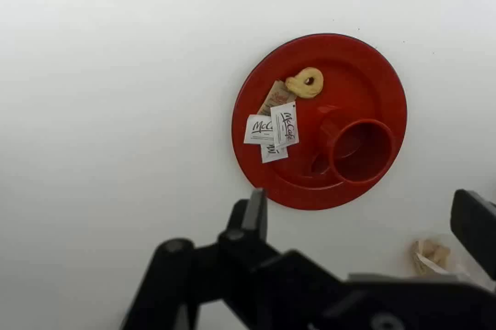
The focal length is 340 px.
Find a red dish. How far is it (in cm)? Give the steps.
Pixel: (362, 88)
Endpoints: (254, 186), (383, 57)
Span in pixels = sqrt((383 - 254)^2 + (186 - 57)^2) = 182 px
Physical span ≈ 25.5 cm
Distance = focal length * physical span / span in pixels = 340 * 25.5 / 182 = 47.6 cm
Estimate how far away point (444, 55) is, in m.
0.50
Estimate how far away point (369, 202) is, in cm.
56.8
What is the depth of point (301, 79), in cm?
45.4
